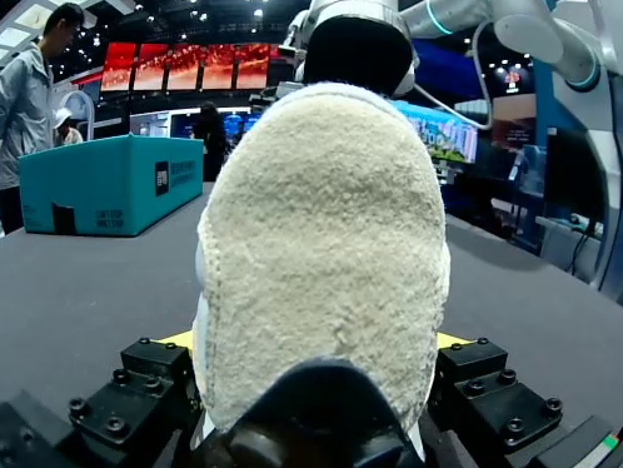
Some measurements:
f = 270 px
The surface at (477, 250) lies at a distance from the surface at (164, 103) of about 585 cm.
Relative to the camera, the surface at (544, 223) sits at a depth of 84 cm.
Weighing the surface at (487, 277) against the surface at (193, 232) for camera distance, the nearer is the surface at (487, 277).
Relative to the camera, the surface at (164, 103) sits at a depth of 435 cm.
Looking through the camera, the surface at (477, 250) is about 33 cm away.
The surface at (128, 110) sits 417 cm from the camera.
